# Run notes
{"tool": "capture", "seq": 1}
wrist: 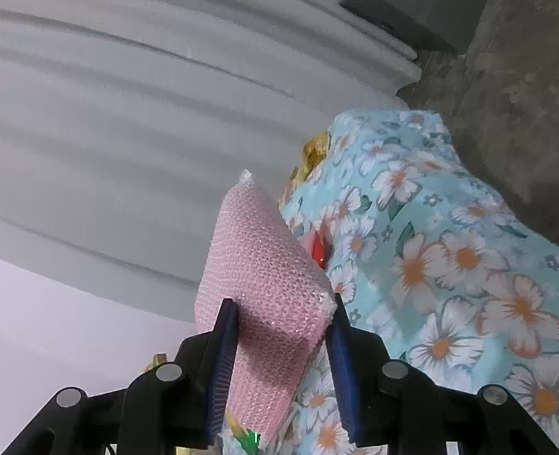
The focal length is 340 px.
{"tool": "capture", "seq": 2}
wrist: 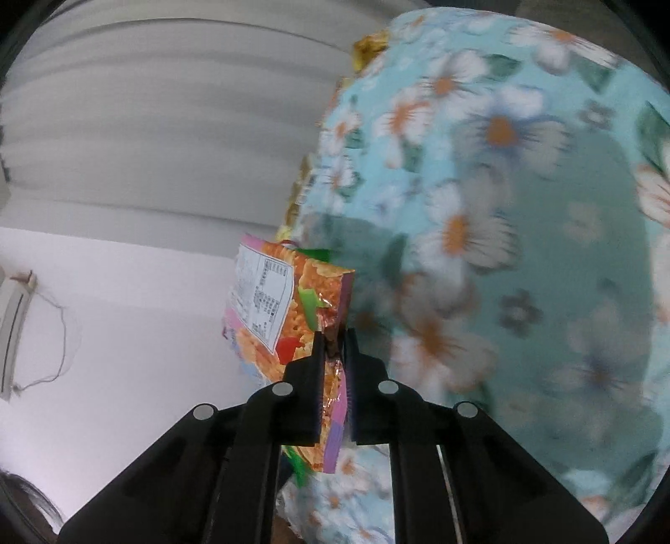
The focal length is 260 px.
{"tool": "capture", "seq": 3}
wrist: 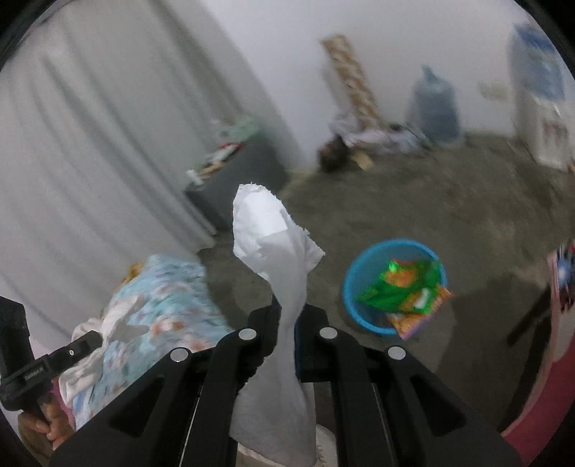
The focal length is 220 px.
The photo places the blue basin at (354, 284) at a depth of 56 cm.
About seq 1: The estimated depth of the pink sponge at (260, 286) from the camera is 12 cm.
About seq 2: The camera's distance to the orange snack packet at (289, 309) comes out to 14 cm.
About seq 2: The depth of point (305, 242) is 34 cm.
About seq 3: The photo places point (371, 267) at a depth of 58 cm.
